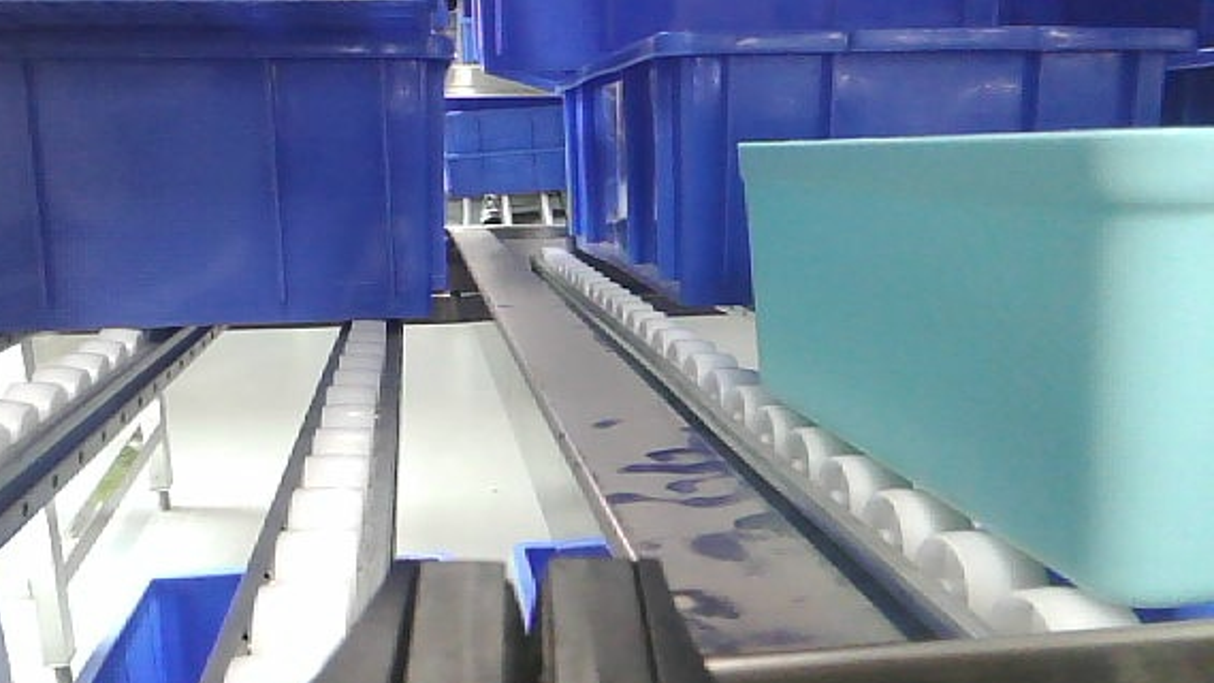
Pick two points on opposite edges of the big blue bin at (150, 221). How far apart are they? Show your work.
Physical size ≈ 17.0 cm
Opposite edges: (149, 31), (152, 326)
Size in pixels = √((152 - 149)² + (326 - 31)²) = 295 px
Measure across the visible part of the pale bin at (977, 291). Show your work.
Physical size ≈ 10.6 cm
Opposite edges: (977, 137), (977, 519)
Size in pixels = 519 - 137 = 382 px
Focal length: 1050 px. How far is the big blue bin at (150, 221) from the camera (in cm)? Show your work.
Distance = focal length · physical size / size in pixels = 1050 · 17.0 / 295 = 60.5 cm
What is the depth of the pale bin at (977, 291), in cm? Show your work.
Distance = focal length · physical size / size in pixels = 1050 · 10.6 / 382 = 29.1 cm
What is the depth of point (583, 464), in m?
0.368
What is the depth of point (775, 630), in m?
0.241
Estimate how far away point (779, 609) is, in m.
0.252
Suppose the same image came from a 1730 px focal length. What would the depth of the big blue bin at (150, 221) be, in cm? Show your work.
Distance = focal length · physical size / size in pixels = 1730 · 17.0 / 295 = 99.7 cm
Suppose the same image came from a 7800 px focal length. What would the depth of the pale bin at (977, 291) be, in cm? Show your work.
Distance = focal length · physical size / size in pixels = 7800 · 10.6 / 382 = 216.4 cm
